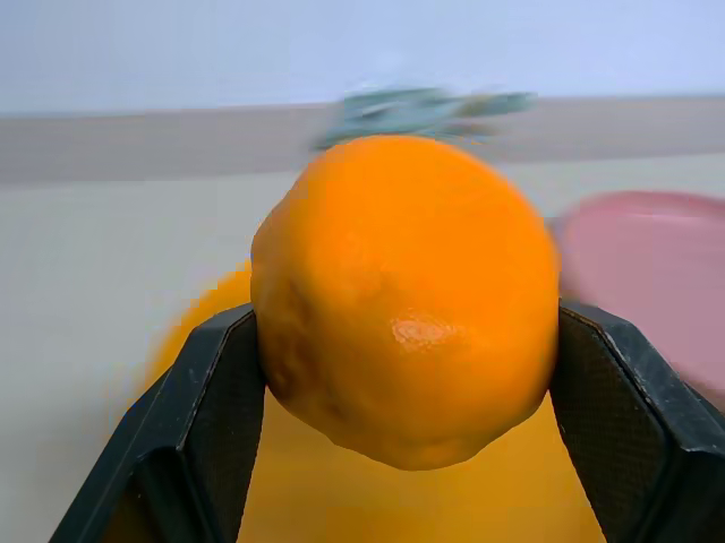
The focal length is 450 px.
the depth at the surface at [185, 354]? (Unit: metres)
approximately 0.072 metres
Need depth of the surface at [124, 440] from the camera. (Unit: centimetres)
approximately 6.1 centimetres
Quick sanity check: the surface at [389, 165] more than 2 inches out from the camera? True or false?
true
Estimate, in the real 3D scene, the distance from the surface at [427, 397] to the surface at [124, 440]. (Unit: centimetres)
approximately 4.4 centimetres
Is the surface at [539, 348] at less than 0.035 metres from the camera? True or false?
false
